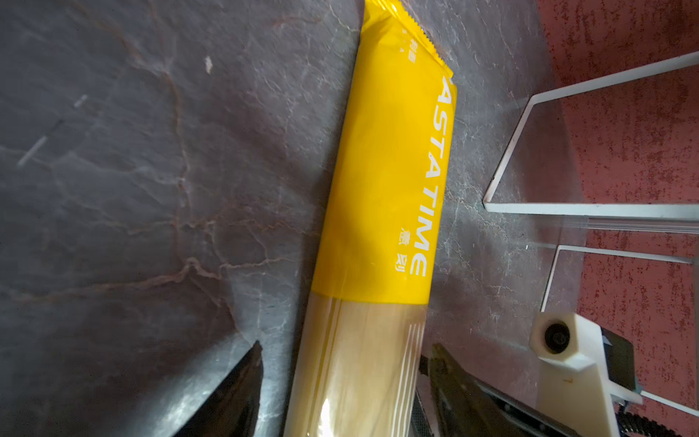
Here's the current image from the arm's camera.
- nearest pick (the spot at pixel [405, 99], the spot at pixel [517, 252]): spot at pixel [405, 99]
- range to the spot at pixel [473, 97] (centimeters): 23.6
- depth reading for the spot at pixel [416, 148] (centimeters): 14.0
- the spot at pixel [438, 325] depth from viewpoint (centimeters): 20.9
- closer to camera (the spot at pixel [372, 104] vs the spot at pixel [241, 225]): spot at pixel [241, 225]
